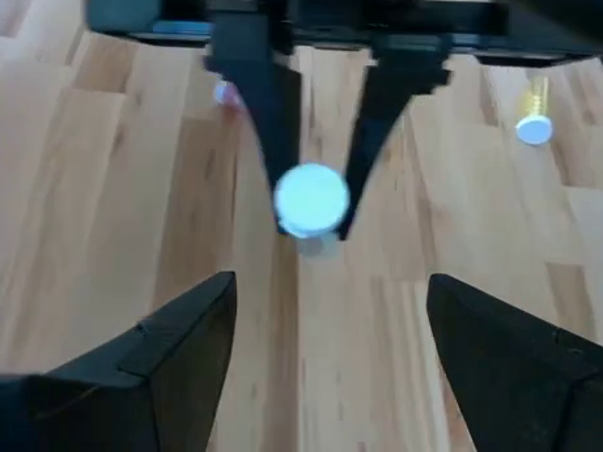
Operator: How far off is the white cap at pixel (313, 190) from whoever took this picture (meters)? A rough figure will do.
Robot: The white cap at pixel (313, 190) sits about 0.15 meters away.
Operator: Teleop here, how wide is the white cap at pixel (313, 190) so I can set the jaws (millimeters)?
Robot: Maybe 27 millimeters.
